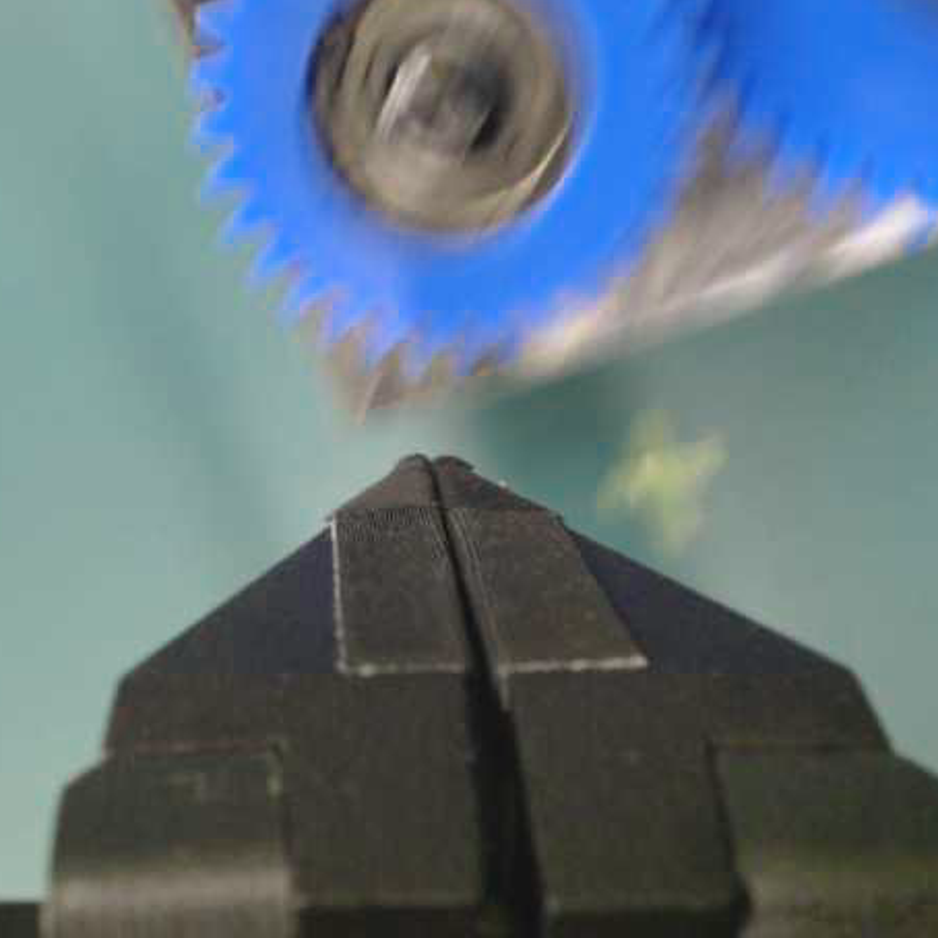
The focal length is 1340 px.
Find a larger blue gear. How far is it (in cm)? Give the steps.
Location: (624, 13)
Edge pixels: (220, 157), (682, 157)
Size in the image = 682 - 220 = 462 px
Physical size ≈ 5.7 cm
Depth = focal length * physical size / size in the image = 1340 * 5.7 / 462 = 16.5 cm
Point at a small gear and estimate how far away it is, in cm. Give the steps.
Location: (451, 131)
Edge pixels: (217, 158), (684, 158)
Size in the image = 684 - 217 = 467 px
Physical size ≈ 5.8 cm
Depth = focal length * physical size / size in the image = 1340 * 5.8 / 467 = 16.6 cm
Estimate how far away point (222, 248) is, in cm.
25.2
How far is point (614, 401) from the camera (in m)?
0.252
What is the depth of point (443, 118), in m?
0.160
